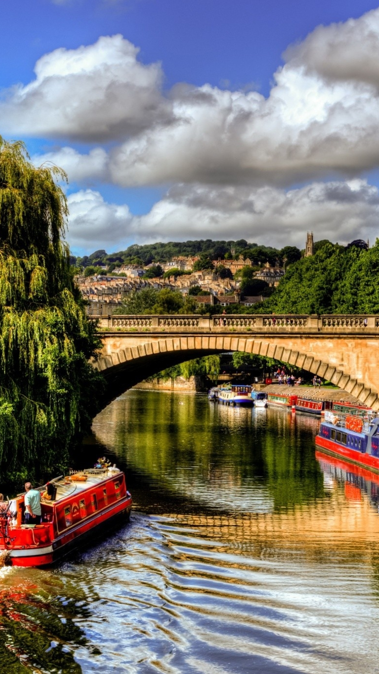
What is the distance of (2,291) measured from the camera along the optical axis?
25.8 meters

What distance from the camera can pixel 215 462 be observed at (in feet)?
125

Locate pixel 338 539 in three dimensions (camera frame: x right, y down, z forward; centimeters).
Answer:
(413, 562, 2369)

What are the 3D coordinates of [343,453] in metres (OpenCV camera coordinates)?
(7.14, 5.41, 39.66)

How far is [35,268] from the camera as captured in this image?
26970 mm

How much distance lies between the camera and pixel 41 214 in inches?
1117

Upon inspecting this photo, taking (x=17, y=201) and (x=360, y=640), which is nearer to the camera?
(x=360, y=640)

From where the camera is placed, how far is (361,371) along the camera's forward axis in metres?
39.5

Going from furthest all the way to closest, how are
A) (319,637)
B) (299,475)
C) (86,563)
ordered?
(299,475) → (86,563) → (319,637)

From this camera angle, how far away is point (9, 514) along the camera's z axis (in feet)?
64.7

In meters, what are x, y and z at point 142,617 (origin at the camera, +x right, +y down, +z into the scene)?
(-0.92, 5.49, 16.72)

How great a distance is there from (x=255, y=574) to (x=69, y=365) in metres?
10.6

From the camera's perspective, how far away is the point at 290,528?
81.8 feet

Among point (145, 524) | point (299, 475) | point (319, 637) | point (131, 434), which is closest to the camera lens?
point (319, 637)

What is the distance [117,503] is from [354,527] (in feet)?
23.1

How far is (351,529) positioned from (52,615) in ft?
36.9

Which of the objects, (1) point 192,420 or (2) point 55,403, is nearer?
(2) point 55,403

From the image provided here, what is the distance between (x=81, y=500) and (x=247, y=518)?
6.07 m

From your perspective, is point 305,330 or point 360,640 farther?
point 305,330

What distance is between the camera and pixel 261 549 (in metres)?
22.3

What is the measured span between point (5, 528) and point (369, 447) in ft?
66.8

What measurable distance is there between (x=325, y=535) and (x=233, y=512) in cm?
399

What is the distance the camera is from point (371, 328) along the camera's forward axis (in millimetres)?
39183
